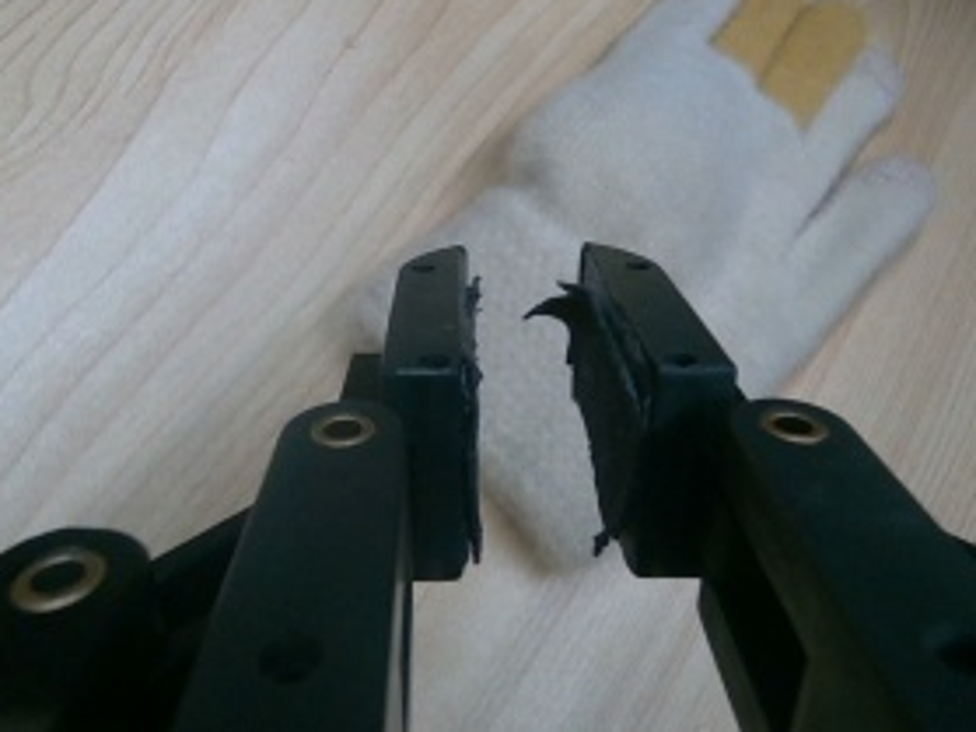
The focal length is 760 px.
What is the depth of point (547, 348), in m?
0.163
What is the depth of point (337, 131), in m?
0.189
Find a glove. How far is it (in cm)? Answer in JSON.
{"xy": [680, 159], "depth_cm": 17.6}
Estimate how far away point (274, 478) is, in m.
0.068
